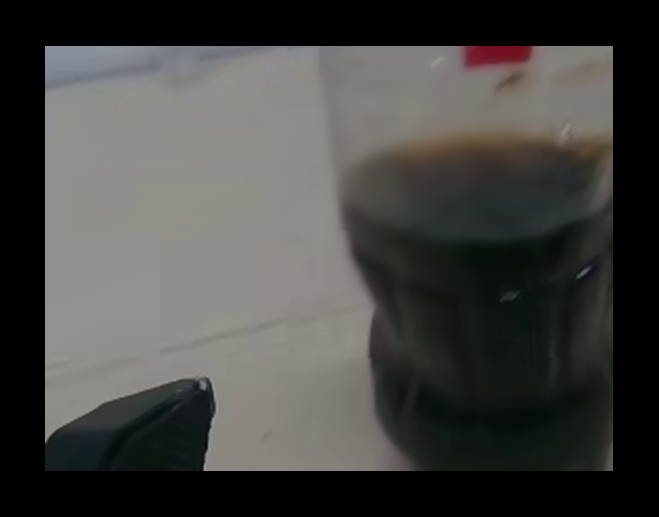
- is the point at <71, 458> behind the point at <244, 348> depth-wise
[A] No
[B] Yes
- [A]
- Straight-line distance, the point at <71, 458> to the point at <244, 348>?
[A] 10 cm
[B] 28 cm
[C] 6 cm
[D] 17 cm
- [D]
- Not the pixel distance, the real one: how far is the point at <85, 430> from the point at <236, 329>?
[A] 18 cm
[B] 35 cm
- [A]
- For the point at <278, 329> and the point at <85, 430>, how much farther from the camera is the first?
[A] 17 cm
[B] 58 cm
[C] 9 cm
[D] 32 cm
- [A]
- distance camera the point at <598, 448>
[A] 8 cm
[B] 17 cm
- [B]
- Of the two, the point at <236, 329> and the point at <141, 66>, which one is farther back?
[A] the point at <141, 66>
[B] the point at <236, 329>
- [A]
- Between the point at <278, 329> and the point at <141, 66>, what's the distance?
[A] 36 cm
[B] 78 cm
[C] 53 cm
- [A]
